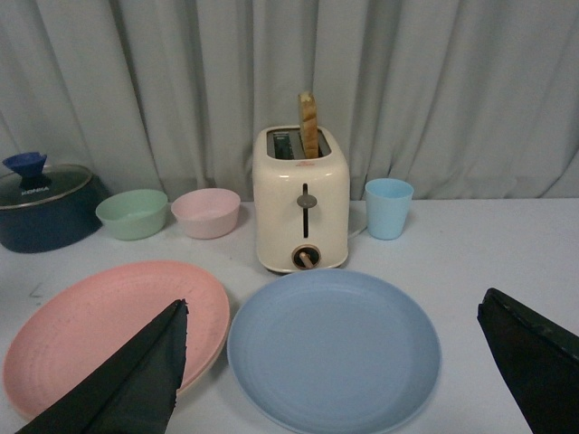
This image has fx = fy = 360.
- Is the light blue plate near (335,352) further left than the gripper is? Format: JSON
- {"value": false}
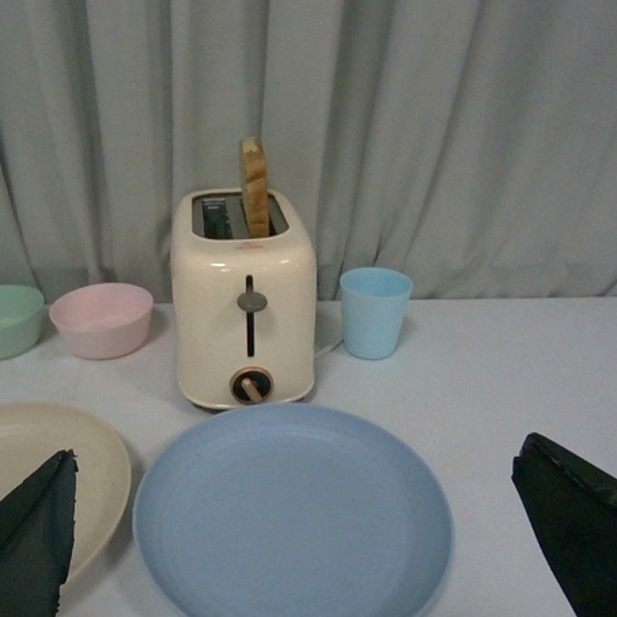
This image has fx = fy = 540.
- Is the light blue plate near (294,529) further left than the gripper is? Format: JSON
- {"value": false}
